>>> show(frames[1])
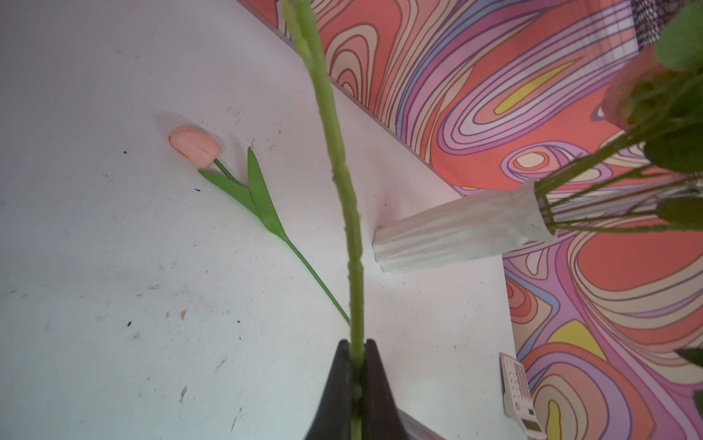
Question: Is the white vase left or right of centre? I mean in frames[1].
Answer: Right.

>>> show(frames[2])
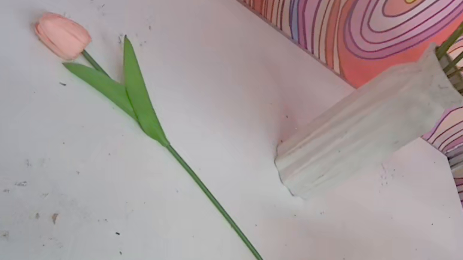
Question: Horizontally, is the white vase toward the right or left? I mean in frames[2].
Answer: Right.

